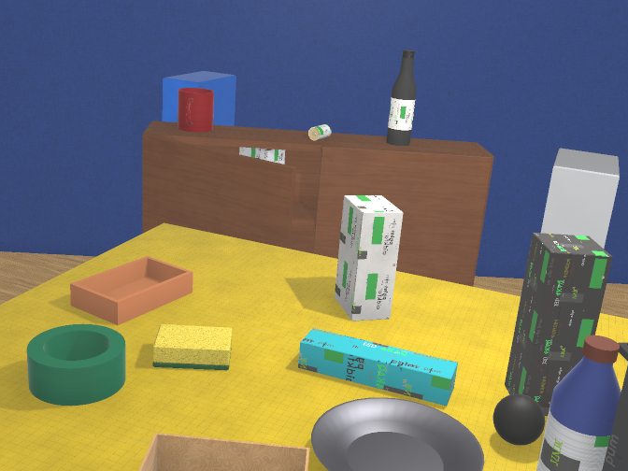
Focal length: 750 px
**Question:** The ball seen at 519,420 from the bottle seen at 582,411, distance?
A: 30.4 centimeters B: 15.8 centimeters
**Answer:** B

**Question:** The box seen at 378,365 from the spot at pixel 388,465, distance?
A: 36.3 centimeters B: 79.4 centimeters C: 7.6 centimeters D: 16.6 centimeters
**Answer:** D

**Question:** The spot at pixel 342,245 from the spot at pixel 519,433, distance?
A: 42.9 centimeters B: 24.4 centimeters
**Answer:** A

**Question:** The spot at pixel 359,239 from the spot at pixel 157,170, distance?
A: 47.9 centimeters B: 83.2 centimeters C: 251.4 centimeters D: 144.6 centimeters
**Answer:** B

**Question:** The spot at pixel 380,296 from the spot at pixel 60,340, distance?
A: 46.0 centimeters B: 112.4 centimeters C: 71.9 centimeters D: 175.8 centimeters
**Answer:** A

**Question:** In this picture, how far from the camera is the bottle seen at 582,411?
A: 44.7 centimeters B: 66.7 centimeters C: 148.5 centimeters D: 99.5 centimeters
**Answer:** B

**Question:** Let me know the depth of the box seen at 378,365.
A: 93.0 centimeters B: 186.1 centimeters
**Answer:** A

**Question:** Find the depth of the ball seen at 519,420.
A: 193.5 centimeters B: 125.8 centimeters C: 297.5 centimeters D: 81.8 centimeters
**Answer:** D

